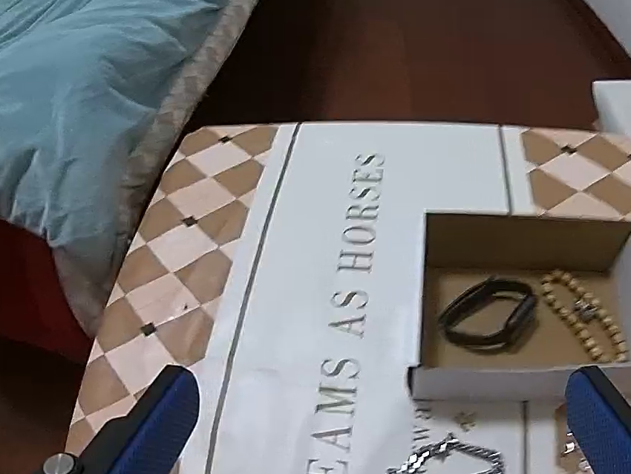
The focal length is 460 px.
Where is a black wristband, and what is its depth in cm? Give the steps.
Pixel: (488, 290)
Edge pixels: (443, 310), (534, 316)
Apparent size = √((534 − 443)² + (316 − 310)²) = 91 px
True size ≈ 6.9 cm
Depth = focal length × true size ÷ apparent size = 460 × 6.9 ÷ 91 = 34.9 cm
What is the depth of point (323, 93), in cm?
127.9
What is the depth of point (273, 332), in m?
0.353
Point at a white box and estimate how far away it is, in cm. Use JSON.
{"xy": [608, 257], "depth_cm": 35.0}
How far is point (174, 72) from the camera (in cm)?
57.5
